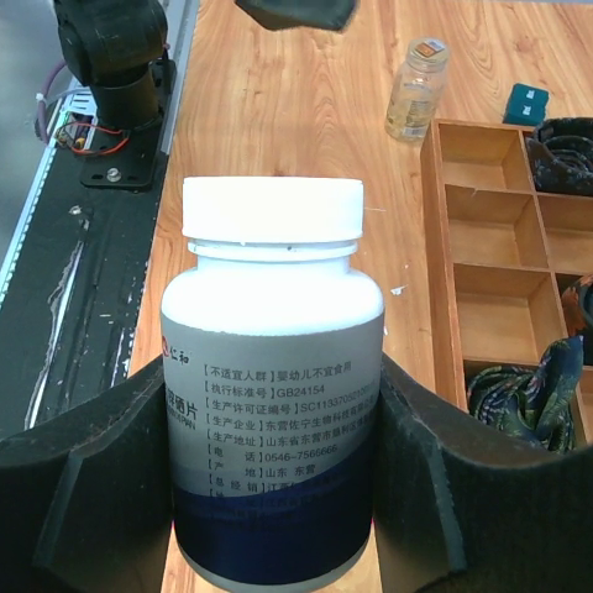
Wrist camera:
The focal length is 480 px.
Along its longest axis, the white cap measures 3.6 centimetres.
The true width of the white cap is 1.2 centimetres.
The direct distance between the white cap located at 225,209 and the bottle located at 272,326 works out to 2.3 centimetres.
